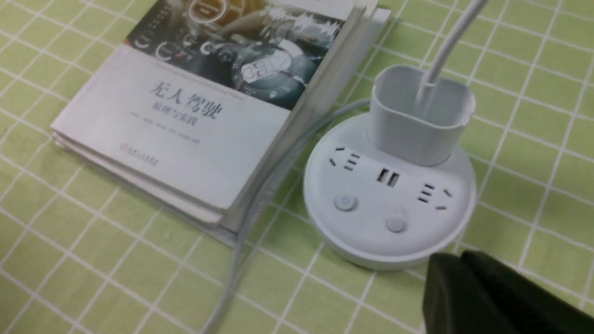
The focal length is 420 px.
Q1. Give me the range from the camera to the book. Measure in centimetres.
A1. Approximately 36.7cm.

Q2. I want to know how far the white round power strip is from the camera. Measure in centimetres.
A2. I'd estimate 31.8cm.

